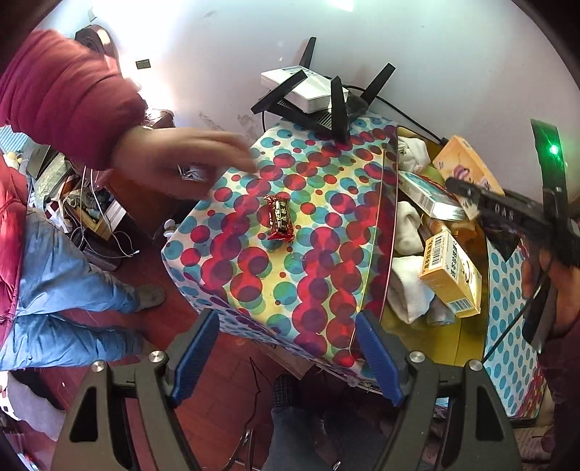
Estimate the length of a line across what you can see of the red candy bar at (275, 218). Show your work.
Real size ≈ 2.3 cm
Edges: (268, 219), (290, 217)
Apparent size = √((290 - 268)² + (219 - 217)²) = 22 px
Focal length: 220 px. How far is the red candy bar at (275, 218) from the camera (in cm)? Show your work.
Distance from the camera = focal length · real size / apparent size = 220 · 2.3 / 22 = 23.0 cm
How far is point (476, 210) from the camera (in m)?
0.186
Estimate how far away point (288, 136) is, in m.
0.315
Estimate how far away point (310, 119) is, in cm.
29.9
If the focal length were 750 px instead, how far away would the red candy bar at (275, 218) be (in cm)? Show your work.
Distance from the camera = focal length · real size / apparent size = 750 · 2.3 / 22 = 78.4 cm
